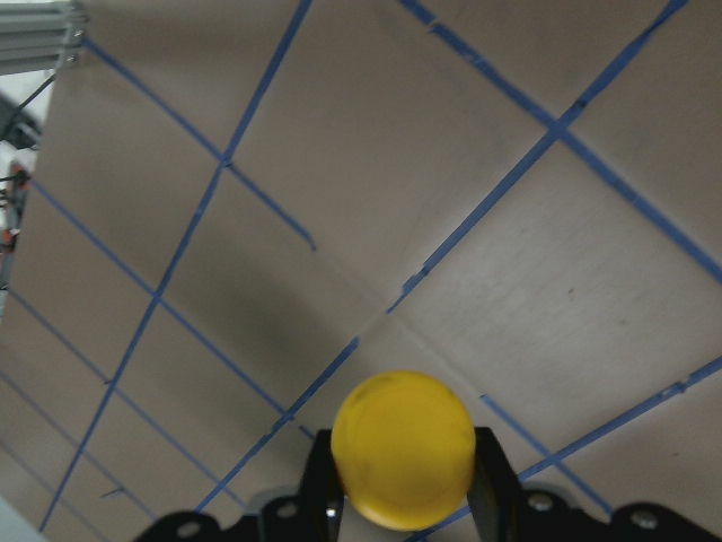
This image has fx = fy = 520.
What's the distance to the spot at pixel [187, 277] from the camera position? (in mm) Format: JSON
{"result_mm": 664}

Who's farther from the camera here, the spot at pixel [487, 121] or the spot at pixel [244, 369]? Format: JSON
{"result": "spot at pixel [244, 369]"}

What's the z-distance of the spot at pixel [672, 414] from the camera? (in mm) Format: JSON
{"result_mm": 492}

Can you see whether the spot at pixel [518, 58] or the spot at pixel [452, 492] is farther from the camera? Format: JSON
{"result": "spot at pixel [518, 58]"}

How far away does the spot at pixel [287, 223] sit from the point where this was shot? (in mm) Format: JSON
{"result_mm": 567}

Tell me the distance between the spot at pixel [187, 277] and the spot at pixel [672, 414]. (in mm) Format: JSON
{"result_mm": 557}

